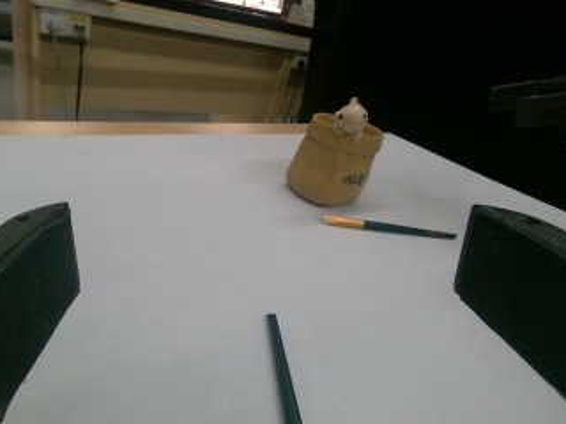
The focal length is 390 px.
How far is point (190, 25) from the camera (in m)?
1.529
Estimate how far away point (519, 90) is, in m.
0.348
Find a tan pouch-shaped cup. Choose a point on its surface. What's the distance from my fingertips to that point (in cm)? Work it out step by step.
Where the fingertips would meet: at (260, 218), depth ≈ 11.2 cm
Tan pouch-shaped cup: at (331, 163), depth ≈ 36.7 cm
Ahead = object depth − fingertip depth = 36.7 − 11.2 = 25.5 cm
Right of the fingertips ≈ 9.1 cm
Down from the fingertips ≈ -4.9 cm
Distance = √(ahead² + right² + down²) = √(25.5² + 9.1² + (-4.9)²) = 27.5 cm
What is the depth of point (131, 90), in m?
1.631
